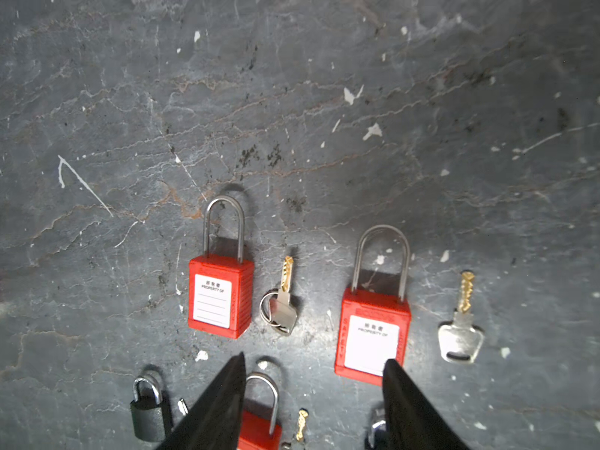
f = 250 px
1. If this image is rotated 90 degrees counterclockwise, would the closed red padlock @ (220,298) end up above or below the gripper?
Below.
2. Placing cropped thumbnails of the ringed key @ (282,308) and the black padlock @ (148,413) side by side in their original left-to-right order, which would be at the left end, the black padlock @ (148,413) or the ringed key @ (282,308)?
The black padlock.
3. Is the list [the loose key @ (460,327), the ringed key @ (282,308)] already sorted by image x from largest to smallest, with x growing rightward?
Yes.
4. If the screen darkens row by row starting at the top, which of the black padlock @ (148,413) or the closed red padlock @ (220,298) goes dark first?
The closed red padlock.
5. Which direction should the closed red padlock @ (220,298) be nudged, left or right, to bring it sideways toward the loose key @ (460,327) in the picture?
Right.
